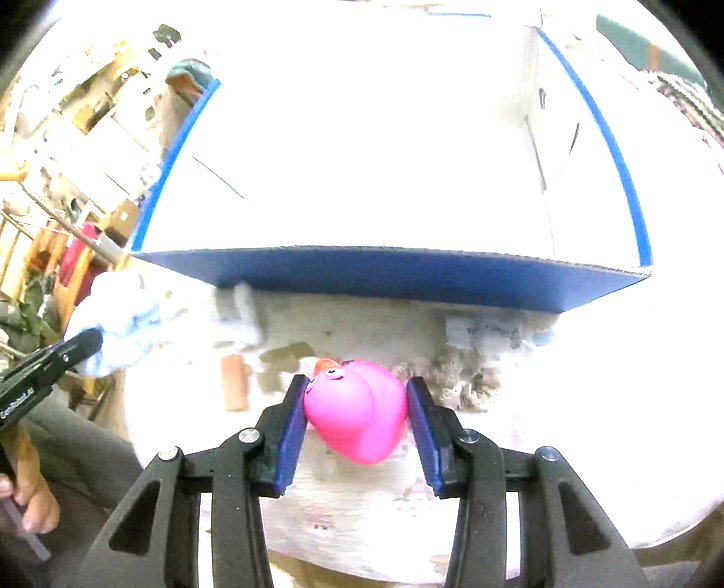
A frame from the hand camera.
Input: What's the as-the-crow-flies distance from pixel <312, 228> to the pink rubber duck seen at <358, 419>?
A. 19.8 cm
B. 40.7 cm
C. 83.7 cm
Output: A
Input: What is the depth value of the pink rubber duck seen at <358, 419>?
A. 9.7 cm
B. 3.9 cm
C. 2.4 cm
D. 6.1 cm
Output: A
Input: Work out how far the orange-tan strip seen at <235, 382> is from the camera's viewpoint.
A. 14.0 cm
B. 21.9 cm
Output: B
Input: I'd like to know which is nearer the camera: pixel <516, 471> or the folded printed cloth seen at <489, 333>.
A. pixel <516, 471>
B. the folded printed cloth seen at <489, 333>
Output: A
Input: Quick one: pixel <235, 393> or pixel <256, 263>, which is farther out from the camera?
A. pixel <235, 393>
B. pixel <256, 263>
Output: A
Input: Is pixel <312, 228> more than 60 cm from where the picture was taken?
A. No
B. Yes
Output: A
